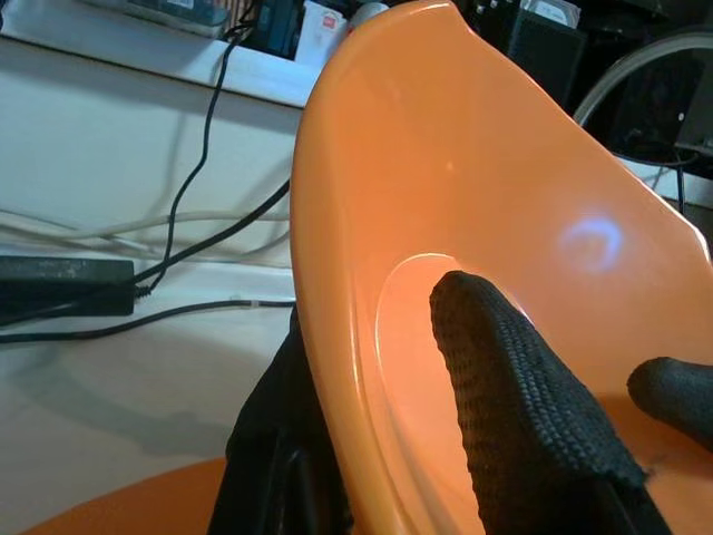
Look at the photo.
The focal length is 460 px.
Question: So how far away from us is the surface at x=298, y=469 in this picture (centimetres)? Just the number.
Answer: 5.8

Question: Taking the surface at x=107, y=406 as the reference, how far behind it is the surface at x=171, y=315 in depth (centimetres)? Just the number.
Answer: 12.4

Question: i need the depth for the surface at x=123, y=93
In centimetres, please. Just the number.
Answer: 39.4

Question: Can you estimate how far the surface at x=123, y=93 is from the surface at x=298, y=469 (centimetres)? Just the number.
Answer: 43.3

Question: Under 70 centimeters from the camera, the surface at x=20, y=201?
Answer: Yes.

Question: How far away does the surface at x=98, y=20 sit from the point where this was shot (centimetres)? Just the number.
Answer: 35.1

